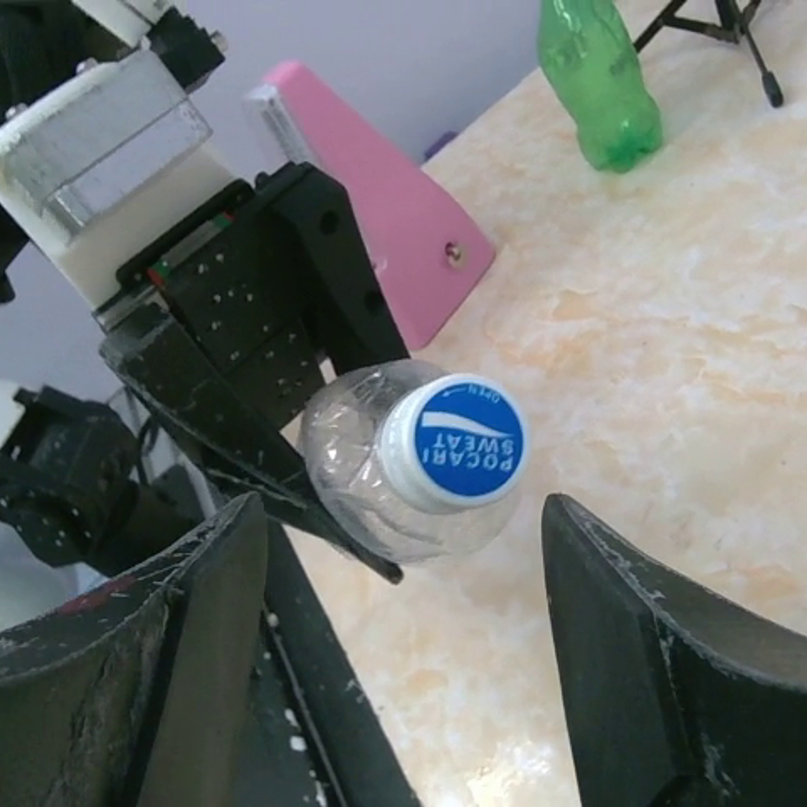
jaw tip to the bottle at pixel (x=412, y=427) distance ... 0.7 inches
